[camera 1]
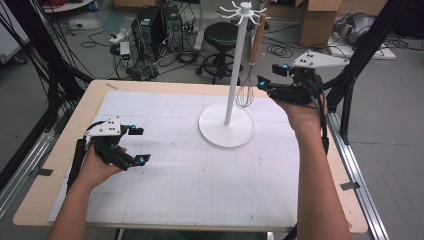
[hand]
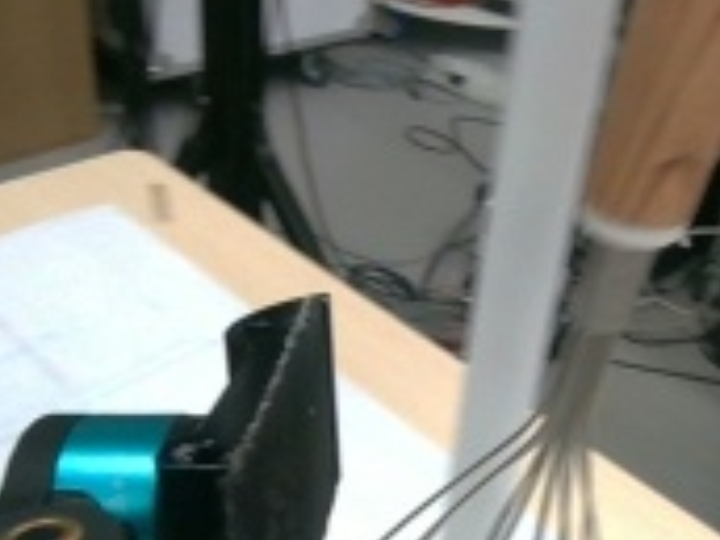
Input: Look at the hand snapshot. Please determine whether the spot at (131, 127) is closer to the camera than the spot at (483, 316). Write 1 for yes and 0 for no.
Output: 0
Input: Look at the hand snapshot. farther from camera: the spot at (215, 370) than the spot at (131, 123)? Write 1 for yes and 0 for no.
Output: 0
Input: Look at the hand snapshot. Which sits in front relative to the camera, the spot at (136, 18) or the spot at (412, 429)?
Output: The spot at (412, 429).
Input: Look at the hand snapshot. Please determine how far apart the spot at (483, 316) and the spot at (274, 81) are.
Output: 8.0 ft.
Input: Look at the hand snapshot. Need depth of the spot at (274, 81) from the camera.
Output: 8.5 ft.
